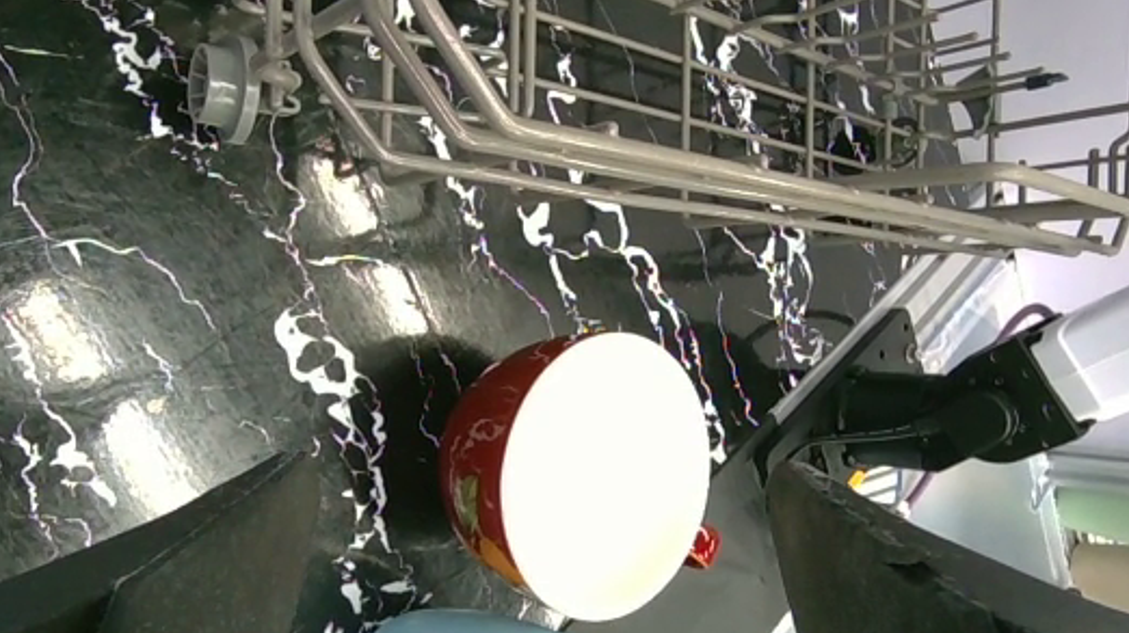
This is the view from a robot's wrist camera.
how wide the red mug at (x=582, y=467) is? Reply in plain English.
Looks like 0.114 m.

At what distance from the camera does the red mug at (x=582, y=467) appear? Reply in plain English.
The camera is 0.316 m from the red mug at (x=582, y=467).

